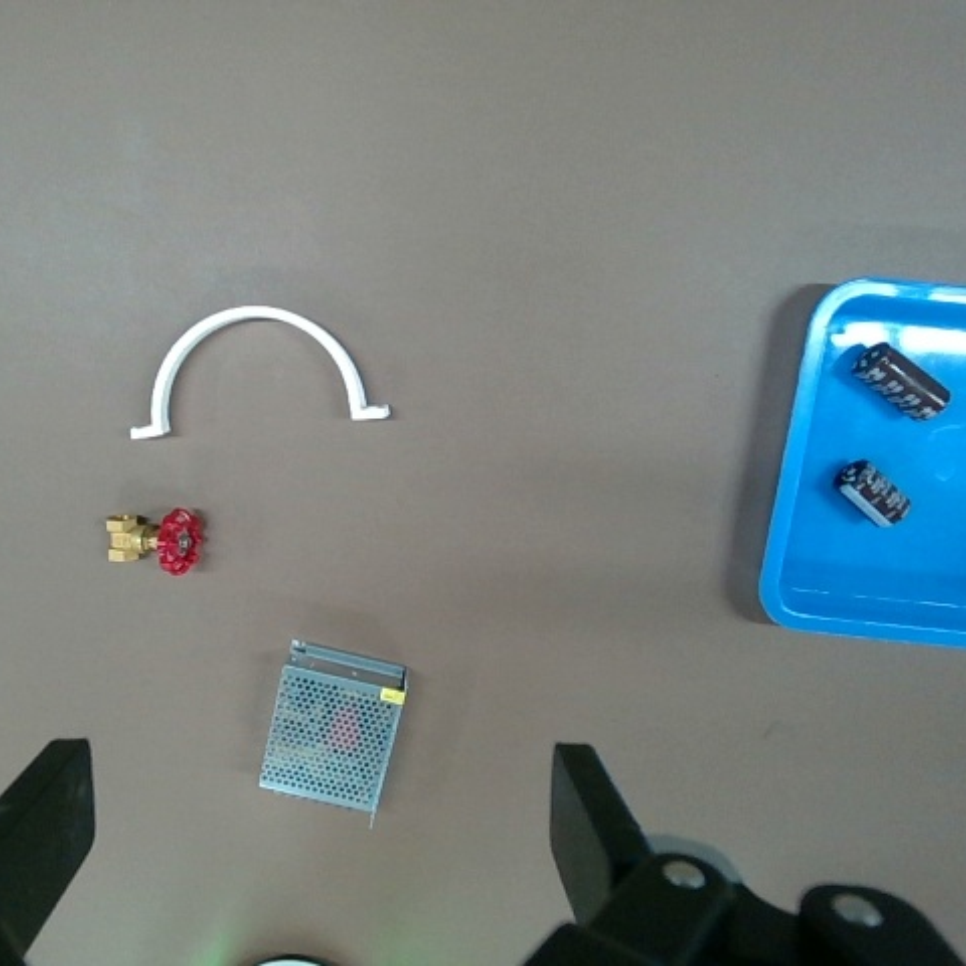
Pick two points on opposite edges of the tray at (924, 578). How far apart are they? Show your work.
Actual size: about 26.4 cm
Edge pixels: (881, 639), (918, 283)
Apparent size = sqrt((918 - 881)^2 + (639 - 283)^2) = 358 px
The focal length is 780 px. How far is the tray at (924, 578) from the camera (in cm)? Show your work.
Distance = focal length * actual size / apparent size = 780 * 26.4 / 358 = 57.5 cm
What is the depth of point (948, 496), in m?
0.60
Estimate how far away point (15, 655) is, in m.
0.66
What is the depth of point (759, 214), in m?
0.57
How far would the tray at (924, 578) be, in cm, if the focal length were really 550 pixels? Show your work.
Distance = focal length * actual size / apparent size = 550 * 26.4 / 358 = 40.6 cm
